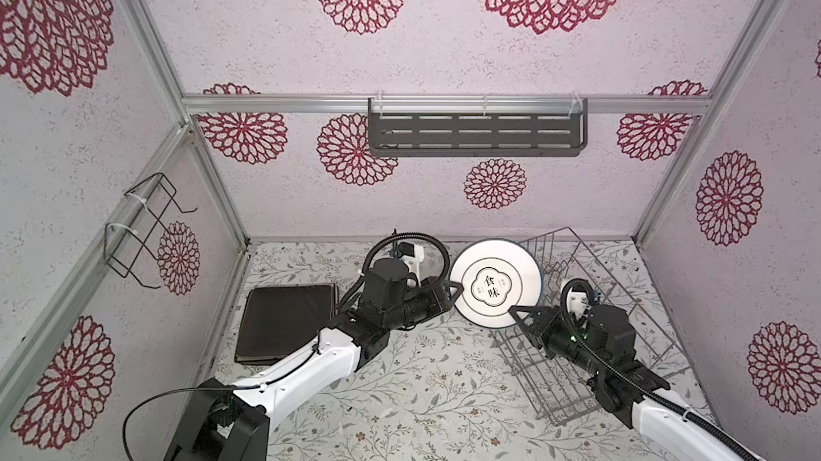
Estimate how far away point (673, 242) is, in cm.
114.3
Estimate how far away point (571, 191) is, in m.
1.16
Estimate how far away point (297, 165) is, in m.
1.08
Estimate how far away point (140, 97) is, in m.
0.83
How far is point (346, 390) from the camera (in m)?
0.95
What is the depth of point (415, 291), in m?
0.74
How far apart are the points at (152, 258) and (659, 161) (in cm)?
119.0
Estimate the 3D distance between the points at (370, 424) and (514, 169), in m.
0.73
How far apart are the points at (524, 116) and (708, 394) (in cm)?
78.6
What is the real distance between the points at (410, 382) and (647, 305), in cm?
65.0
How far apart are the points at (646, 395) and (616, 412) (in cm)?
6.1
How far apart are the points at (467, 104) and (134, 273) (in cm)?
74.1
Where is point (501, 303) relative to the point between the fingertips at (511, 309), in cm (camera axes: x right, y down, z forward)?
-1.8, -1.2, 0.4
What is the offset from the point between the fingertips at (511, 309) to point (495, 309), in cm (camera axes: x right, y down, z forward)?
-2.9, 0.1, 0.5
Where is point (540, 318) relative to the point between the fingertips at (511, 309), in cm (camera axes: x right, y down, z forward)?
3.8, 1.1, -6.2
